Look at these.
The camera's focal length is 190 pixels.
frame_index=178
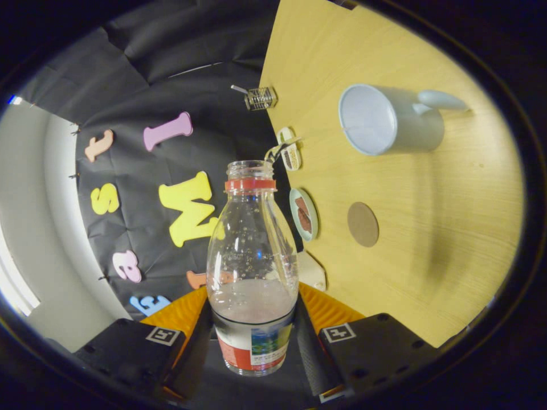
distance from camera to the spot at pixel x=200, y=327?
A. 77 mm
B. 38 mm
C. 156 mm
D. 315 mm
A. 77 mm
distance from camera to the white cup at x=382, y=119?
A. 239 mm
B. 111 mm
B. 111 mm
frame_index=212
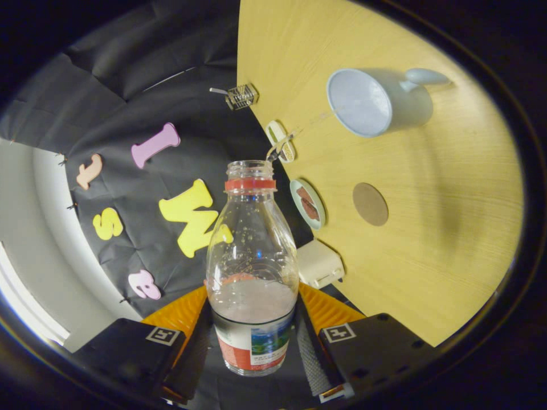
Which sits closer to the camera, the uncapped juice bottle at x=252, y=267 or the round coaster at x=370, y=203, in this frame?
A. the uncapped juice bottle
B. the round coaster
A. the uncapped juice bottle
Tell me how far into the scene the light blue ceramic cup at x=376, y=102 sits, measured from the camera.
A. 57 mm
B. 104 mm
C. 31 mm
B. 104 mm
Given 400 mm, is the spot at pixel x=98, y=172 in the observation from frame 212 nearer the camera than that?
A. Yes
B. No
B. No
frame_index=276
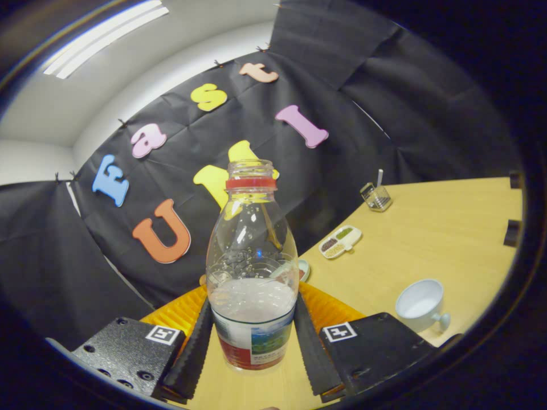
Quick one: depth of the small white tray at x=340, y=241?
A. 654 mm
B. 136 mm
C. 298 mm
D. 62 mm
A. 654 mm
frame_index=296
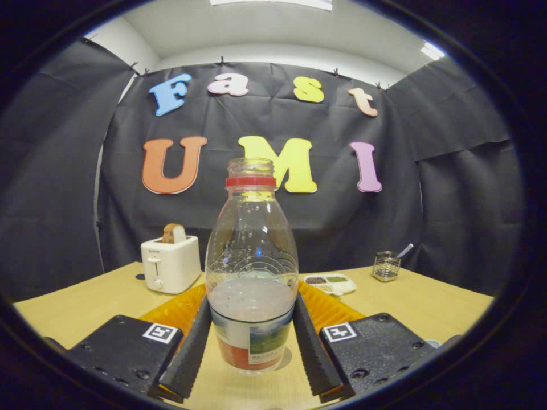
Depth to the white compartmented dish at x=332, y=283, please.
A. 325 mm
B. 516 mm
B. 516 mm
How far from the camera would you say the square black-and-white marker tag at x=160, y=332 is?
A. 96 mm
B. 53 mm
B. 53 mm
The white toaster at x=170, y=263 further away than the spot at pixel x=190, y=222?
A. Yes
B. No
B. No
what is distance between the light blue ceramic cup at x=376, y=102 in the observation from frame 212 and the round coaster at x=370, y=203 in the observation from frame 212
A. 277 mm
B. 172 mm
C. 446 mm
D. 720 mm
A. 277 mm
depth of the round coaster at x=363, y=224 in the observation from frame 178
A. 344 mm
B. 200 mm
A. 344 mm
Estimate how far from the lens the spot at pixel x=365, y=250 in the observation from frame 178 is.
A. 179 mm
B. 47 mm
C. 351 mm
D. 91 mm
C. 351 mm
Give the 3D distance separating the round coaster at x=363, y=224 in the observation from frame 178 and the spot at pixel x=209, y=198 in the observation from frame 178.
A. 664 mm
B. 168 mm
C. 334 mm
A. 664 mm
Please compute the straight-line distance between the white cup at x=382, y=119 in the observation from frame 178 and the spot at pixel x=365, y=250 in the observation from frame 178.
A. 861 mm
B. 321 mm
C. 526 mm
B. 321 mm
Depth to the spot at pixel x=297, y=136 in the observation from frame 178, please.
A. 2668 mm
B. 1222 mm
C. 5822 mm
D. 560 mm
D. 560 mm
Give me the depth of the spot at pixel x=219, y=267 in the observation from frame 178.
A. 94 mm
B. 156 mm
A. 94 mm
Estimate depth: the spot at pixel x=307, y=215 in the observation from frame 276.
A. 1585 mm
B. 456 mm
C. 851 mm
C. 851 mm
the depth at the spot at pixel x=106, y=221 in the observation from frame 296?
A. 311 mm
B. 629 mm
B. 629 mm
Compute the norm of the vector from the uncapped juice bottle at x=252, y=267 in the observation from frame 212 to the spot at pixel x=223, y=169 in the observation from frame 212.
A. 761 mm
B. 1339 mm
A. 761 mm
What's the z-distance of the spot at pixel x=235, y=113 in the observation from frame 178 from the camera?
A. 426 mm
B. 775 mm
B. 775 mm
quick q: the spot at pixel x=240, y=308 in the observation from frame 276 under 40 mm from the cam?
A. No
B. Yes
A. No
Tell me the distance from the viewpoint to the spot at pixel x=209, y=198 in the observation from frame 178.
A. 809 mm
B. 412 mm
A. 809 mm
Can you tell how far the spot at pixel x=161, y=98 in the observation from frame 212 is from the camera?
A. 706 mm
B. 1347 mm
A. 706 mm
